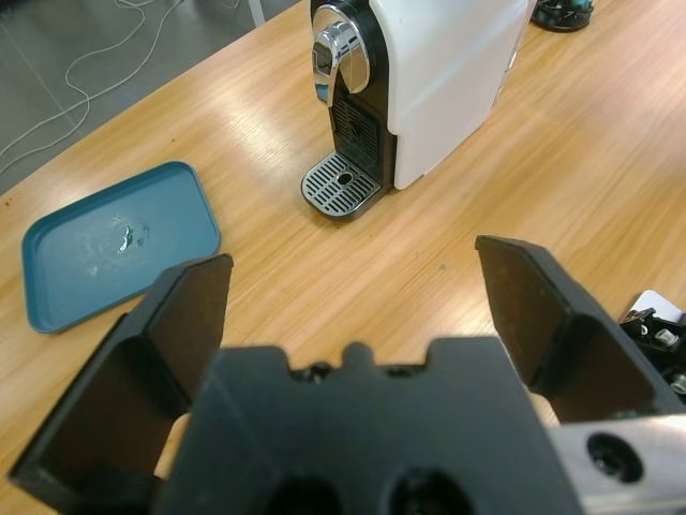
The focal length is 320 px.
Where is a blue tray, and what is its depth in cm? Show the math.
Position in the image: (101, 249)
Edges: (24, 286), (206, 202)
Span in pixels = √((206 − 24)² + (286 − 202)²) = 200 px
Physical span ≈ 24.4 cm
Depth = focal length × physical span / span in pixels = 320 × 24.4 / 200 = 39.0 cm
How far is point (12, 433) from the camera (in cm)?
32.8
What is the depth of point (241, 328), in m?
0.35
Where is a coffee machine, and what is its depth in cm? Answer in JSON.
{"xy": [411, 72], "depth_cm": 25.5}
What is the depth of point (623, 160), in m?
0.40
